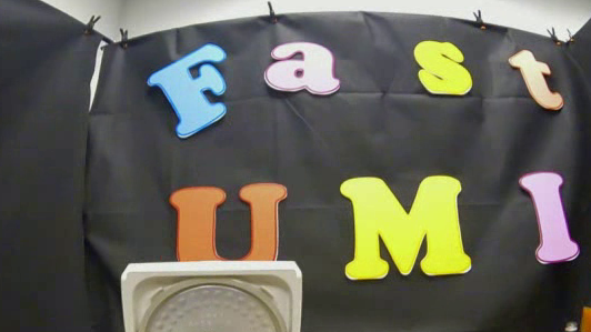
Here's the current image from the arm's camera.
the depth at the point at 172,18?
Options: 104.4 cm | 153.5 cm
153.5 cm
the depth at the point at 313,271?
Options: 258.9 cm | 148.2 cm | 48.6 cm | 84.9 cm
84.9 cm
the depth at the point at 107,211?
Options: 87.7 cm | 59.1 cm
87.7 cm
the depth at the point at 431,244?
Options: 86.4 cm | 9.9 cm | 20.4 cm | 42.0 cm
86.4 cm
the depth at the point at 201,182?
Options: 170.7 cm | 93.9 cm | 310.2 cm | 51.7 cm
93.9 cm
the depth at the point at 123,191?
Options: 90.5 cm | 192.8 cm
90.5 cm
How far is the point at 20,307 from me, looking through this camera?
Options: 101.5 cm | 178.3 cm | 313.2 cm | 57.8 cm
57.8 cm
